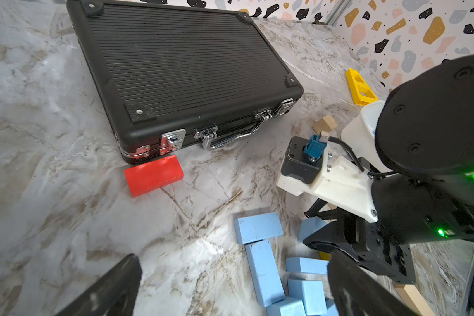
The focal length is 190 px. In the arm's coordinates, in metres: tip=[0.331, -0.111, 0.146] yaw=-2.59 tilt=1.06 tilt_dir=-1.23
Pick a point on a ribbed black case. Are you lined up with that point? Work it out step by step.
Ribbed black case: pixel (187, 69)
Where the gripper would land if lowered straight down: (190, 272)
Gap right in the picture ≈ -0.039 m
Gap up in the picture ≈ 0.213 m
Picture right, in the arm's axes = (cos(yaw), sin(yaw)) = (cos(-2.59), sin(-2.59)) = (-0.852, -0.524)
Picture up, in the arm's axes = (-sin(yaw), cos(yaw)) = (0.524, -0.852)
Move = gap right × picture right + gap up × picture up = -0.039 × (-0.852, -0.524) + 0.213 × (0.524, -0.852) = (0.145, -0.161) m
New position = tip + move = (0.331, -0.111) + (0.145, -0.161) = (0.476, -0.272) m
Distance to move = √(0.145² + (-0.161)²) = 0.217 m
Lined up (within 0.02 m)? 0.217 ≥ 0.02, so no
